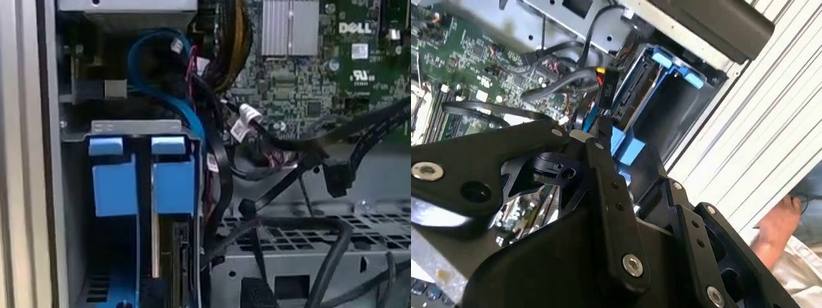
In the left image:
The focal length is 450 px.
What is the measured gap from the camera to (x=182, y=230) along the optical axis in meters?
0.235

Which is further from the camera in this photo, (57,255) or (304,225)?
(304,225)

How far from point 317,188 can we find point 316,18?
0.141 m

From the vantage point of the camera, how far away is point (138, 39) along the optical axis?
0.905ft

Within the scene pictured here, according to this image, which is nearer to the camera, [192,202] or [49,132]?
[49,132]

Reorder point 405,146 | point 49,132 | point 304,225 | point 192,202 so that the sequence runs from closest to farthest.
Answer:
point 49,132 < point 192,202 < point 304,225 < point 405,146

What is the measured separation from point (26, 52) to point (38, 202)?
124 mm

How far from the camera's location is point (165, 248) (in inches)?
9.29

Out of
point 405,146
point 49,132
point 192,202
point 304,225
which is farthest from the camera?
point 405,146

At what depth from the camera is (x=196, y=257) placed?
243mm

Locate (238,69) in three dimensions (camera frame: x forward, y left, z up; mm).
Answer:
(294, -21, 54)

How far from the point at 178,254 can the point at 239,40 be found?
13.5 cm

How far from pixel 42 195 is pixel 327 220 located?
0.771 feet

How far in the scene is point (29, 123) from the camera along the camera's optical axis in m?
0.360

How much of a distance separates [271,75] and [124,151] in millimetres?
175

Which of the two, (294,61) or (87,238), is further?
(294,61)

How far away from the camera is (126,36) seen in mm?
278

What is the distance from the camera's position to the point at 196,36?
340 millimetres

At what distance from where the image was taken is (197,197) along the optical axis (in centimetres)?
23.4

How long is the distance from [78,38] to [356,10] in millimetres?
232

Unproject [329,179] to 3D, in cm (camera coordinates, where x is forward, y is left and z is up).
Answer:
(18.5, -4.9, -1.0)

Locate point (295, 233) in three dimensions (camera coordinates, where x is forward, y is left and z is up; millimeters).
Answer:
(342, -66, -60)

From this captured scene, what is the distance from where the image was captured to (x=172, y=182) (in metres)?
0.225
